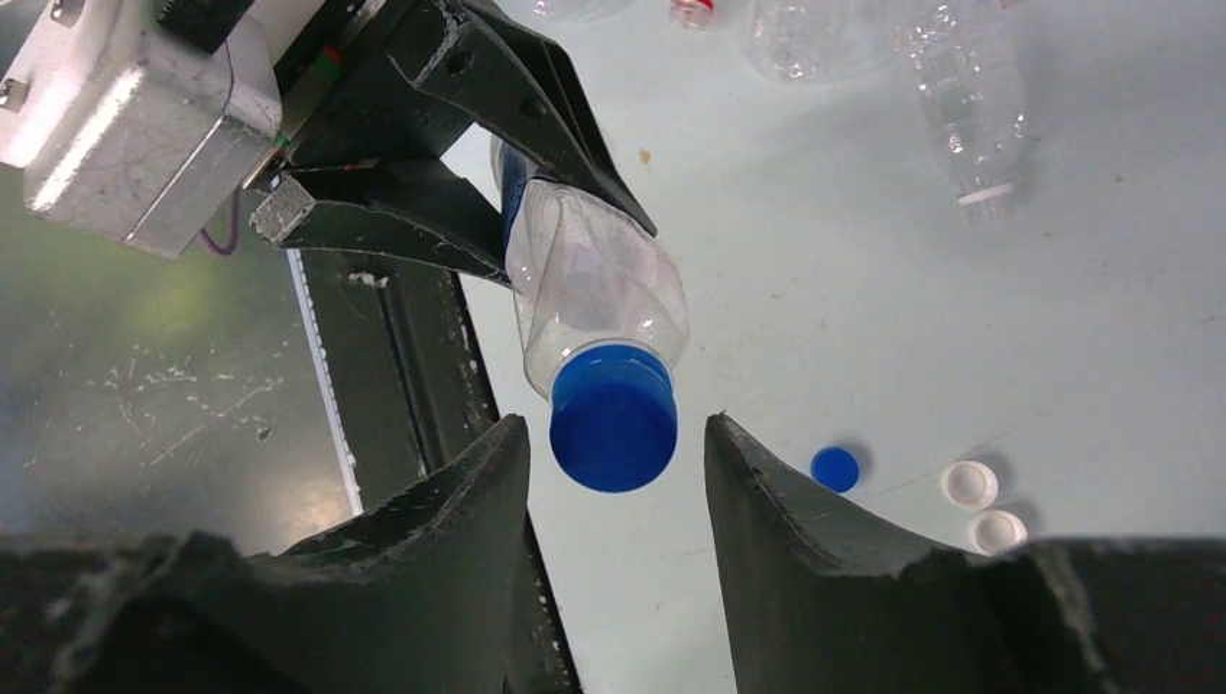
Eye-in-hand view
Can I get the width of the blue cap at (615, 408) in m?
0.028 m
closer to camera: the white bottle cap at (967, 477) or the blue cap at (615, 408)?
The blue cap
